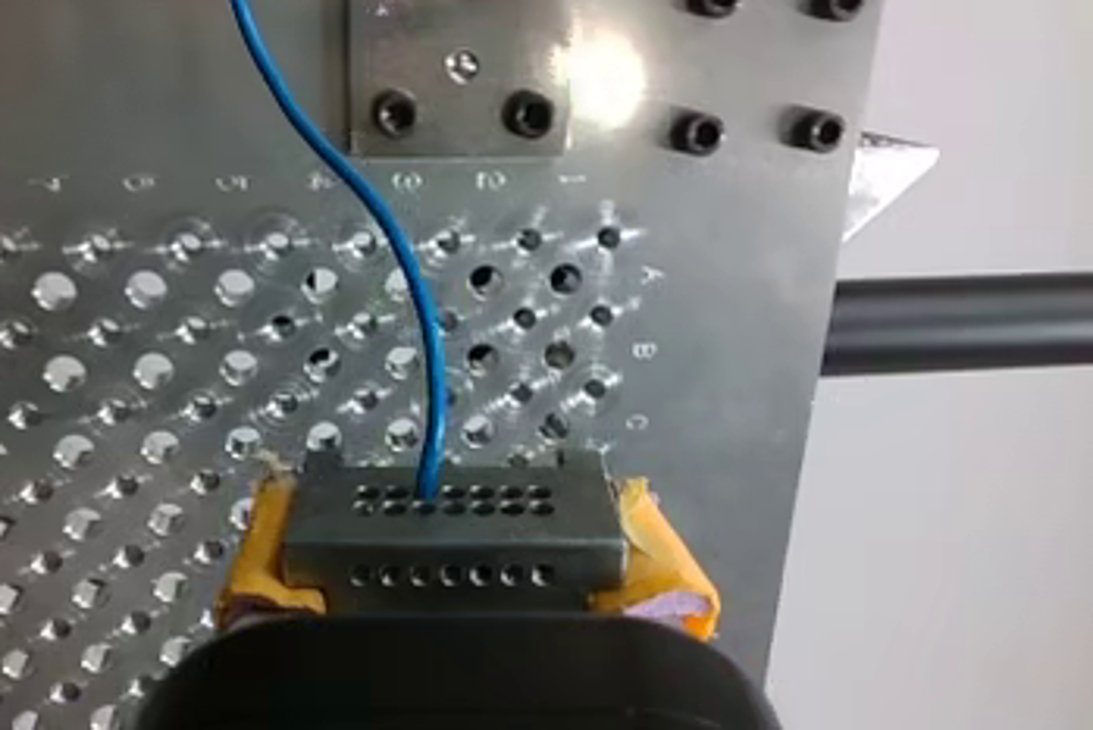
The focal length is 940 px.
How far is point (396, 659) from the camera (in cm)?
7.6
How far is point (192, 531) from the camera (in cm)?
24.2
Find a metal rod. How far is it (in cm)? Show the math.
Pixel: (988, 321)
Endpoints: (958, 280), (961, 368)
Apparent size = sqrt((961 - 958)**2 + (368 - 280)**2) = 88 px
Actual size ~ 2.7 cm
Depth = focal length * actual size / apparent size = 940 * 2.7 / 88 = 28.8 cm
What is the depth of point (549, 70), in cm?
21.0
